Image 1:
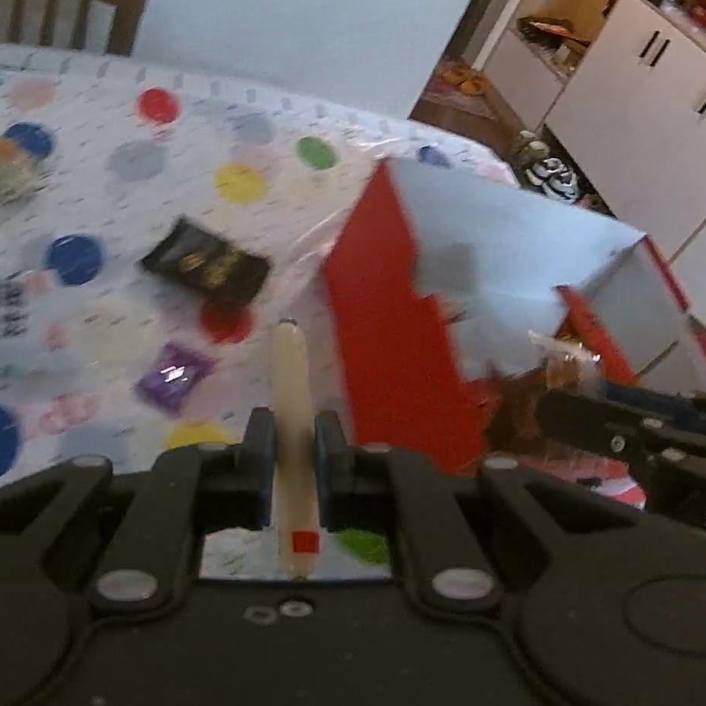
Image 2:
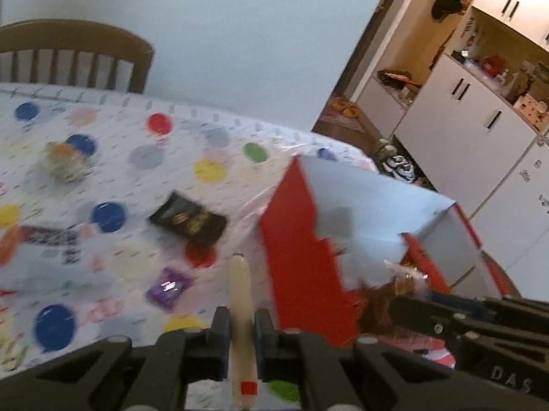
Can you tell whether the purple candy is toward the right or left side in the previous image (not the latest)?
left
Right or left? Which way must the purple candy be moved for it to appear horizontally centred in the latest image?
right
